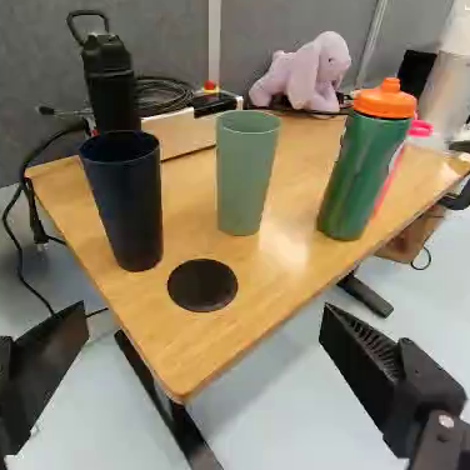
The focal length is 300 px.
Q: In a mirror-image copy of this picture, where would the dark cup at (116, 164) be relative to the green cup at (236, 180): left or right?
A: right
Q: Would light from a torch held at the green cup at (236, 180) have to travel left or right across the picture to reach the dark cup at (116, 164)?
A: left
